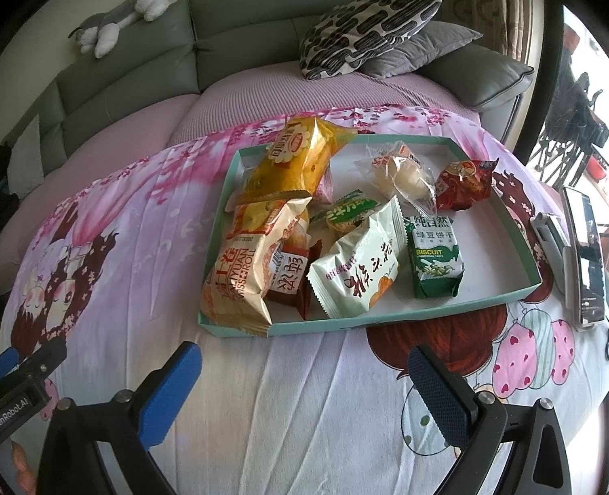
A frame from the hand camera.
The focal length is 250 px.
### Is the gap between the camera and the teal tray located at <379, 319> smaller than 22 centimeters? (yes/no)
Yes.

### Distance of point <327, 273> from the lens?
Maybe 14.4 centimeters.

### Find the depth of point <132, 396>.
I'd say 5.7 centimeters.

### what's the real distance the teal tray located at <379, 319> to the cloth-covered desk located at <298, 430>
About 9.5 centimeters, straight-line.

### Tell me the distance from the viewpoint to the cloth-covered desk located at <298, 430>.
About 13.4 centimeters.

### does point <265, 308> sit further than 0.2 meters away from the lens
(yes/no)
No.

